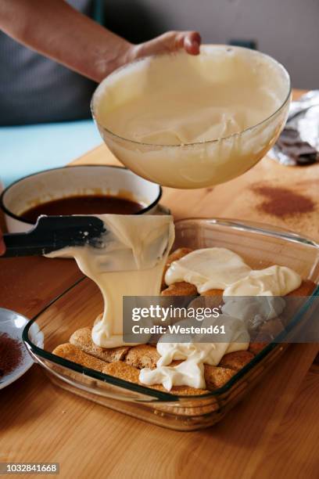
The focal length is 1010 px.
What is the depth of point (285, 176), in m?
1.534
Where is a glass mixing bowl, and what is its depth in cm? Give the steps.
Position in the image: (202, 152)
Edge pixels: (104, 141), (287, 111)
Apparent size = sqrt((287 - 104)^2 + (141 - 111)^2) = 185 px
True size: about 21.5 cm
Depth = focal length * true size / apparent size = 1010 * 21.5 / 185 = 117.4 cm
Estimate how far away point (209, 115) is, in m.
1.209
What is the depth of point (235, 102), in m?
1.225
